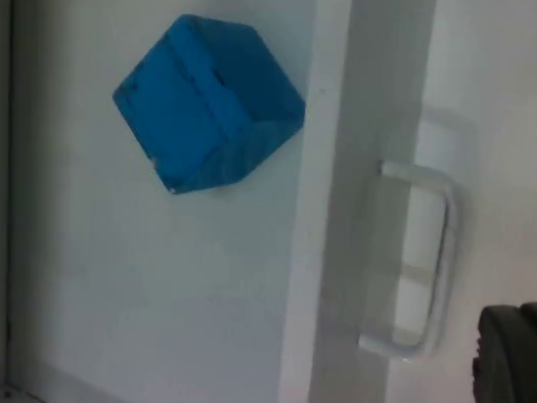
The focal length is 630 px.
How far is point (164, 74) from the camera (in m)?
0.247
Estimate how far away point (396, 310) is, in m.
0.258
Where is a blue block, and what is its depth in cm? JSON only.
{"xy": [210, 104], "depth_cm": 23.6}
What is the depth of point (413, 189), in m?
0.253
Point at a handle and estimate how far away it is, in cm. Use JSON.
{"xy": [423, 177], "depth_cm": 24.9}
